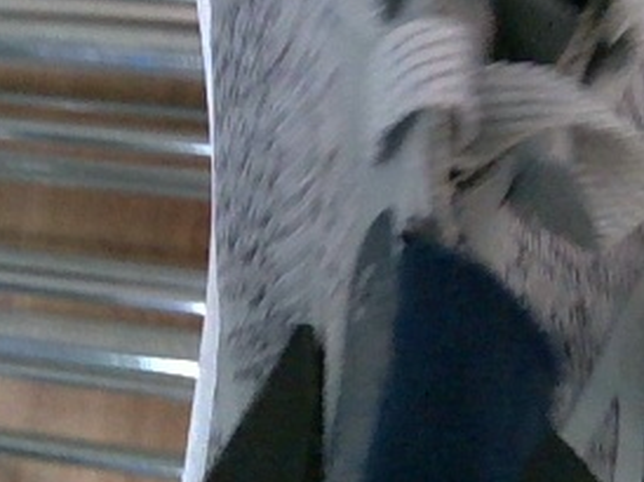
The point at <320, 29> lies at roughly 3.6 inches from the camera.
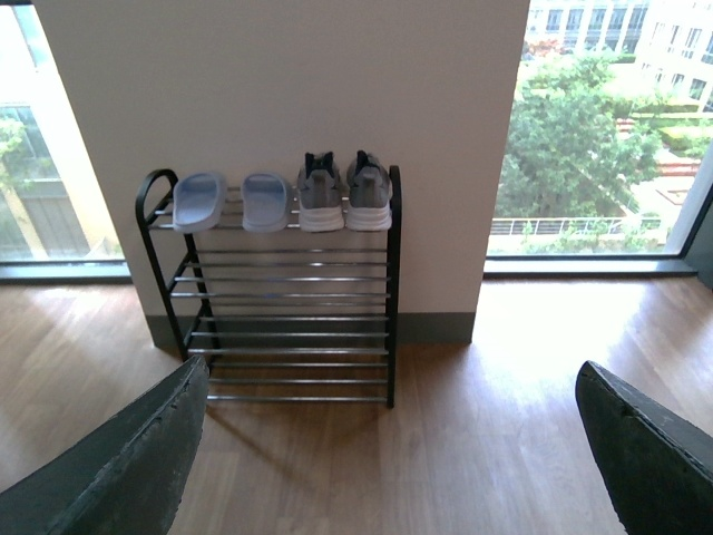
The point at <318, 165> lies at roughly 31.7 inches from the camera.
